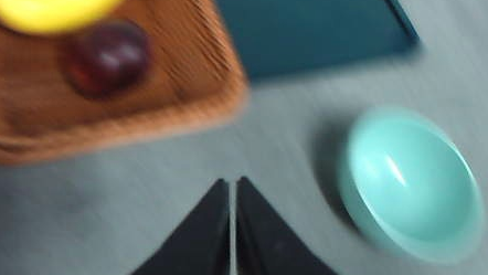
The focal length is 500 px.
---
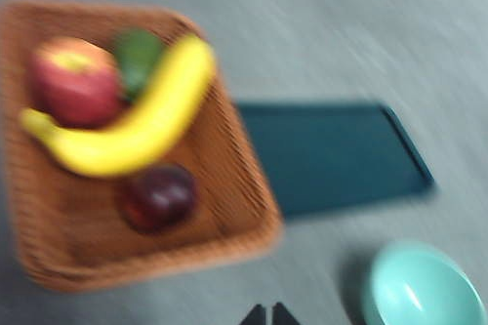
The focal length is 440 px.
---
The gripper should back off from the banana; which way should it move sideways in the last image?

right

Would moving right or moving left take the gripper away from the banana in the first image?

right

